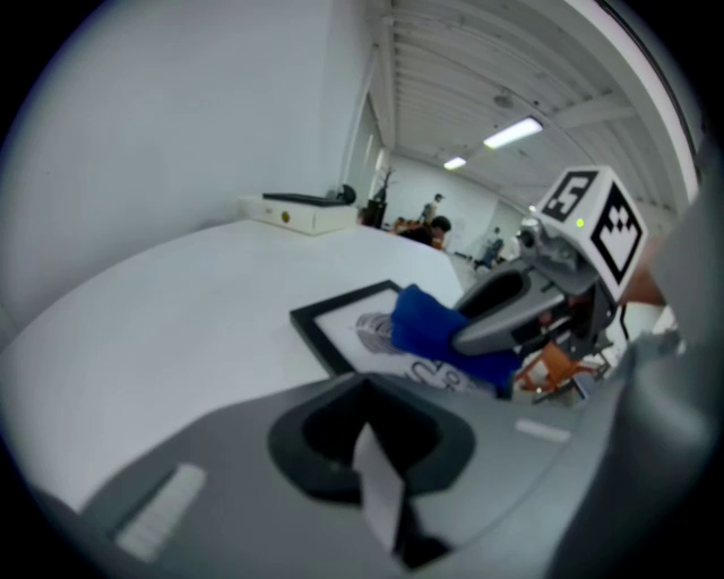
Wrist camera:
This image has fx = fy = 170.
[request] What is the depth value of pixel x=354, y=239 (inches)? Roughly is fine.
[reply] 17
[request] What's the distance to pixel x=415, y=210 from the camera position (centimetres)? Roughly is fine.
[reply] 419
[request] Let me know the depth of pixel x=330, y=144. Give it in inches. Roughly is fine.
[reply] 40
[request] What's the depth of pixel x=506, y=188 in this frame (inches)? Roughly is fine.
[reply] 134
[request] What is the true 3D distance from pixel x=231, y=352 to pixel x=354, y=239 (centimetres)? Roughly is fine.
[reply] 38
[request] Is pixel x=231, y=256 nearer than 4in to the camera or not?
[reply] no
